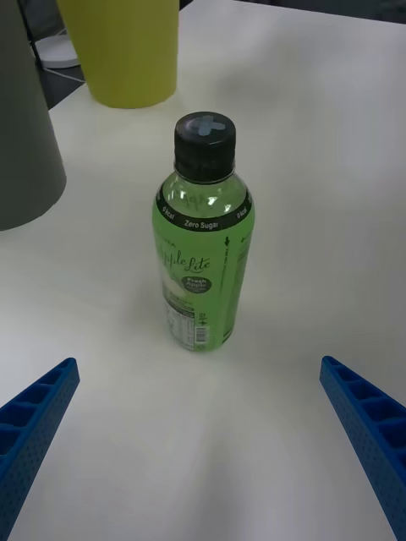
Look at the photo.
i need the depth for the plastic bottle at 201,245
Answer in centimeters. A rough figure will do. Roughly 18 centimetres.
Give me the depth of the green bin at 123,47. Answer in centimeters. A rough figure will do. Roughly 49 centimetres.
How far are the plastic bottle at 201,245 and the gray bin at 21,127 from each other? Answer in centimeters. A rough figure will do. Roughly 27 centimetres.
What gripper opening do I need for the plastic bottle at 201,245? Answer in centimeters. A rough figure will do. Roughly 6 centimetres.
